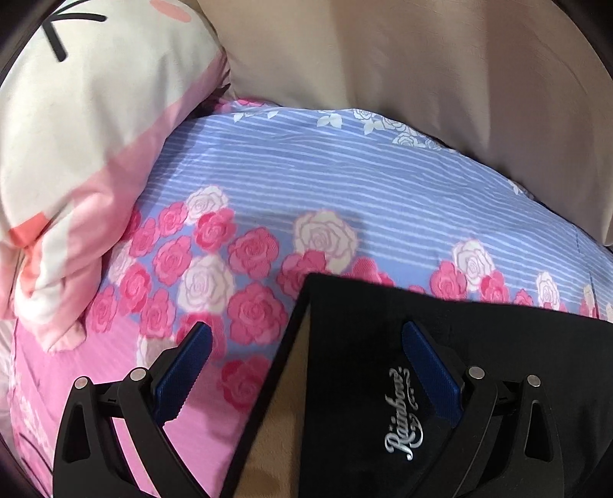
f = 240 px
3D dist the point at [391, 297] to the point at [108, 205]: 194 mm.
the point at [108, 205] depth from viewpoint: 123 mm.
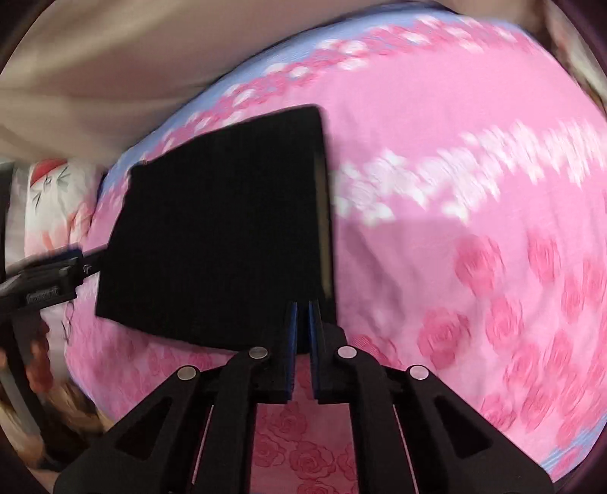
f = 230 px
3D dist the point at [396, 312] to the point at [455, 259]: 54 mm.
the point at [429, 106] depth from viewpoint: 182 mm.
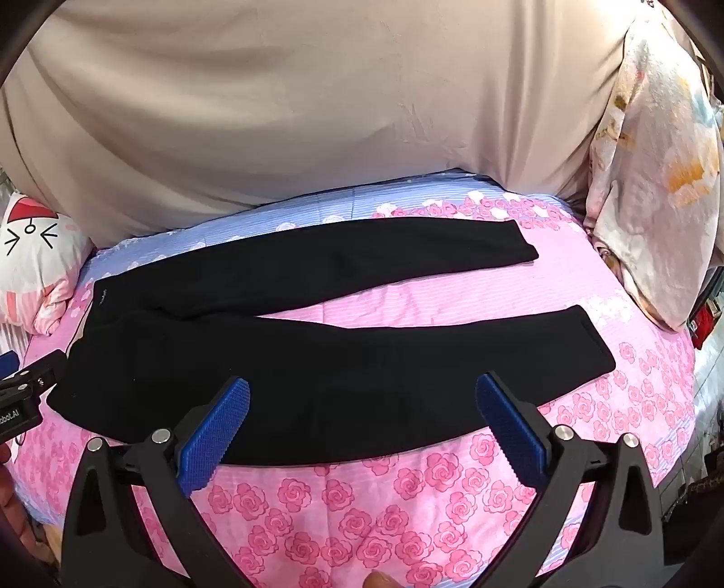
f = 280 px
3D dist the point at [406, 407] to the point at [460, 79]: 474 mm.
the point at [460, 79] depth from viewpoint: 330 mm.
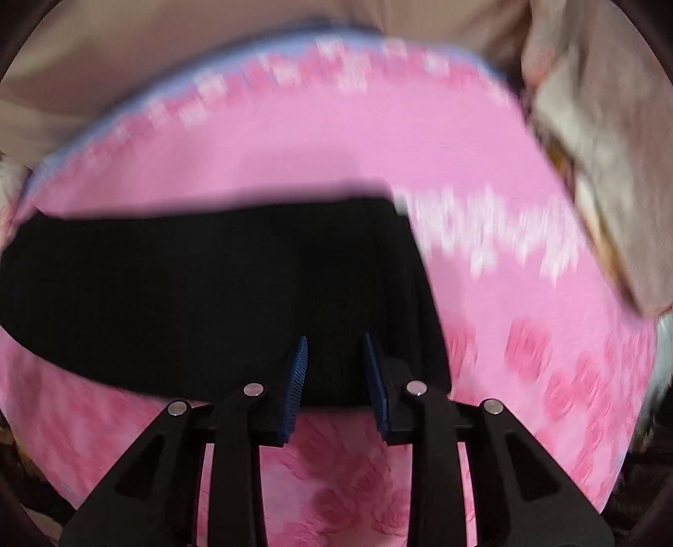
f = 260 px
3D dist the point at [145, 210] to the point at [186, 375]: 167 mm.
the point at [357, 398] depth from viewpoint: 115 mm.
